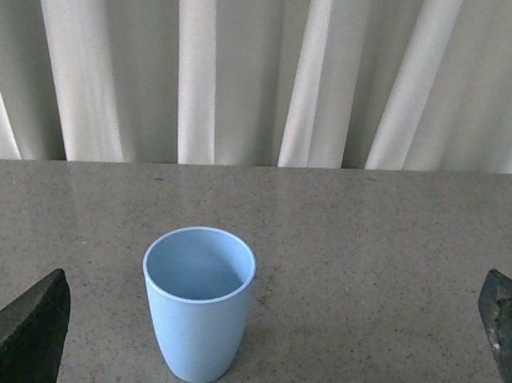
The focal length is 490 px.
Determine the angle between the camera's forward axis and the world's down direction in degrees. 57 deg.
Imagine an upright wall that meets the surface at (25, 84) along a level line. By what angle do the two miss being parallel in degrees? 1 deg.
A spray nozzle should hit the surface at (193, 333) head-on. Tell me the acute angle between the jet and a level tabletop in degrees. 8 deg.
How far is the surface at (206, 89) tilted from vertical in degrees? 7 deg.
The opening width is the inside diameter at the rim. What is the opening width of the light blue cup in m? 0.075 meters.
